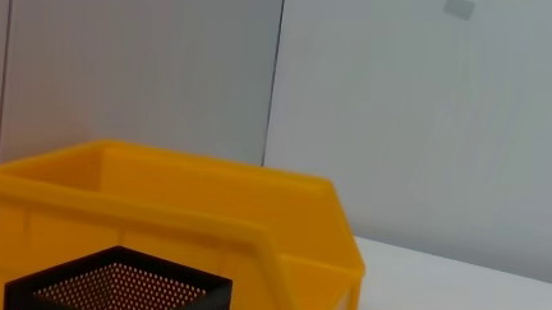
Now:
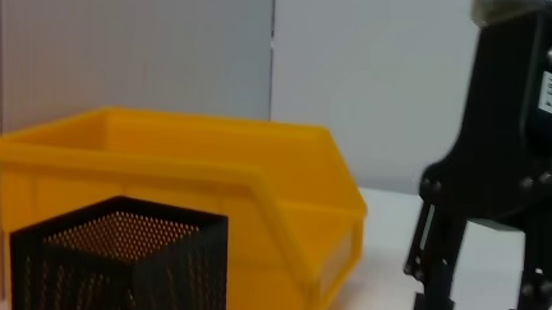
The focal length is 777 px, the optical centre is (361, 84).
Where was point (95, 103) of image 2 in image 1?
[93, 135]
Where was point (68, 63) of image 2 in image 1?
[71, 92]
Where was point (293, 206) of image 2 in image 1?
[289, 259]
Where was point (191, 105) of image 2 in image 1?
[188, 139]
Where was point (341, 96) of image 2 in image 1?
[340, 140]
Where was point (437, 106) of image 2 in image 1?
[437, 159]
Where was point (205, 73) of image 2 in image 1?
[205, 108]
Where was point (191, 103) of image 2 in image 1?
[188, 138]
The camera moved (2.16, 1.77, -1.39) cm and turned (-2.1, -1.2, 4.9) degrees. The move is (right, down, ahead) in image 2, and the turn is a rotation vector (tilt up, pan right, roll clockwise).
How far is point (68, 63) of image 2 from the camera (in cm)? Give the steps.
In image 1: (71, 92)
Lens distortion: small
With the camera's turn undone = (71, 92) rotated by (2.1, 1.2, -4.9) degrees = (90, 87)
Parallax in y = 87 - 63 = 24 px
Pixels from centre = 87 - 84 = 3 px
Depth = (focal length * move down - pixels from centre * move ahead) / parallax = (777 * 1.77 - 3 * (-1.39)) / 24 = (1375.29 - (-4.17)) / 24 = 1379.46 / 24 = 57.5 cm
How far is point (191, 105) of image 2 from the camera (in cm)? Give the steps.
In image 1: (188, 139)
Lens distortion: small
With the camera's turn undone = (188, 139) rotated by (2.1, 1.2, -4.9) degrees = (209, 124)
Parallax in y = 124 - 105 = 19 px
Pixels from centre = 124 - 84 = 40 px
Depth = (focal length * move down - pixels from centre * move ahead) / parallax = (777 * 1.77 - 40 * (-1.39)) / 19 = (1375.29 - (-55.6)) / 19 = 1430.89 / 19 = 75.3 cm
